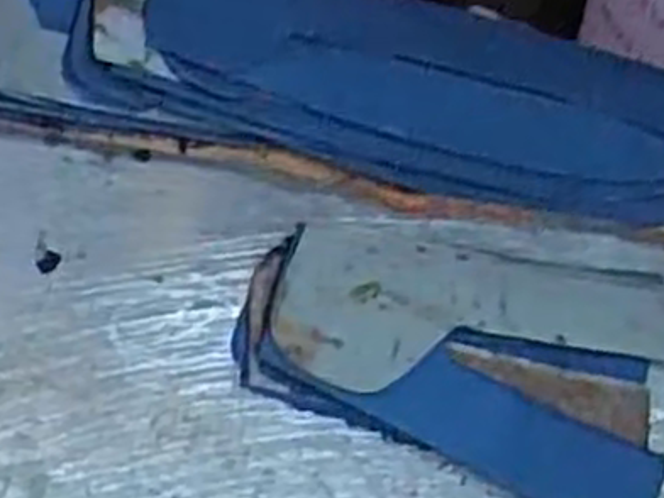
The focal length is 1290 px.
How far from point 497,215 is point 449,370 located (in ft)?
0.250

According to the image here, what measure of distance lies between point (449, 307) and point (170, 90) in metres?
0.138

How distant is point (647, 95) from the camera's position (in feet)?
1.674

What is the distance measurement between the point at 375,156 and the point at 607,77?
9.9 centimetres

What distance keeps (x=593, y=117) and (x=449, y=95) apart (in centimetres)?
5.8

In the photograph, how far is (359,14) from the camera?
0.491 meters

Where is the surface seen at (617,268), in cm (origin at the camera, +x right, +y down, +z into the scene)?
(10.4, 0.7, 47.5)

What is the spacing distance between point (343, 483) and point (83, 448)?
86 millimetres

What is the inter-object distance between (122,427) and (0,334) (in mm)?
56

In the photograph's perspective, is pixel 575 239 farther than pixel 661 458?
Yes

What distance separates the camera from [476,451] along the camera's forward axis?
42.9 cm

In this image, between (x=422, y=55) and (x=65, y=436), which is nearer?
(x=65, y=436)

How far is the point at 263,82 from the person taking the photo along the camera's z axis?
48.8 centimetres

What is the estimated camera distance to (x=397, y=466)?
0.428 m

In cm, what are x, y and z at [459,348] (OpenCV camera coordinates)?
(4.4, 3.4, 44.4)

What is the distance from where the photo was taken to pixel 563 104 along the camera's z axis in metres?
0.503

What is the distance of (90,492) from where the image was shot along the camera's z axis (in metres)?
0.414

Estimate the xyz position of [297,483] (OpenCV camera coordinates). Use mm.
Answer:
(-11, 77, 423)

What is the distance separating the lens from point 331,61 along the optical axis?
1.606ft

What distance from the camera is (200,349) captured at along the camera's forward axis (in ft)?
1.478

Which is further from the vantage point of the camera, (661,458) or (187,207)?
(187,207)
